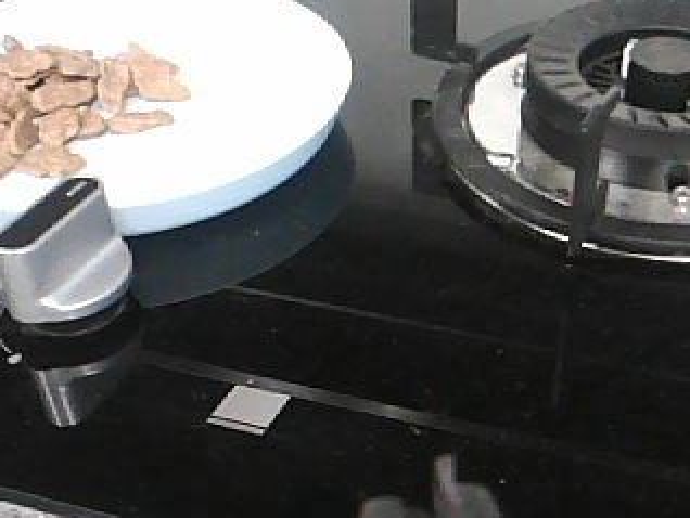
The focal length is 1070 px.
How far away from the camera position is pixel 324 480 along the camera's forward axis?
0.960 ft

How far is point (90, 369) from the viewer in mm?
332

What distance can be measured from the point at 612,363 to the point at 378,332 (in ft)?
0.243

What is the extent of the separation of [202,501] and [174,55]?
25.0cm

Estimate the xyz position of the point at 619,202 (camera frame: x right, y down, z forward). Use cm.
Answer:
(9.8, -2.0, 37.7)

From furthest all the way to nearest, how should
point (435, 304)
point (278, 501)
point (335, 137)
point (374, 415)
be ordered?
point (335, 137)
point (435, 304)
point (374, 415)
point (278, 501)

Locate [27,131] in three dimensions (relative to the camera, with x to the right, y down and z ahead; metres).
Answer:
(-0.122, -0.049, 0.422)

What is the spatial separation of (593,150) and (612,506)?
0.121 m

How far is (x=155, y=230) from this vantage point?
14.85 inches

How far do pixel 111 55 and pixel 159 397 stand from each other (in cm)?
21.6

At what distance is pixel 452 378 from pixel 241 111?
17.4cm

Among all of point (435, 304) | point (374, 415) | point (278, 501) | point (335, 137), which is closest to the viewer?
point (278, 501)

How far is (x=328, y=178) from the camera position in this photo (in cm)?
41.1

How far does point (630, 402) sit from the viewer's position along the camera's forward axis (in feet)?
1.017

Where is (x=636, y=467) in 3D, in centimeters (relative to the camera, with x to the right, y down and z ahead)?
(8.1, 5.8, 29.0)

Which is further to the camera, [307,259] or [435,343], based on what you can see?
[307,259]

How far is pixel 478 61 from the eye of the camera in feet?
1.494

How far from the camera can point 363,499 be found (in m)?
0.287

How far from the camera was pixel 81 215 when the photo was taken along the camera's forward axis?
33.4 centimetres

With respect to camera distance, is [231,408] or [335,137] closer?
[231,408]

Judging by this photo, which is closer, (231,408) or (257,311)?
(231,408)

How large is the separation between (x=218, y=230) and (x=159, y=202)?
1.18 inches

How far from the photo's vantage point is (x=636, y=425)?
0.993 feet
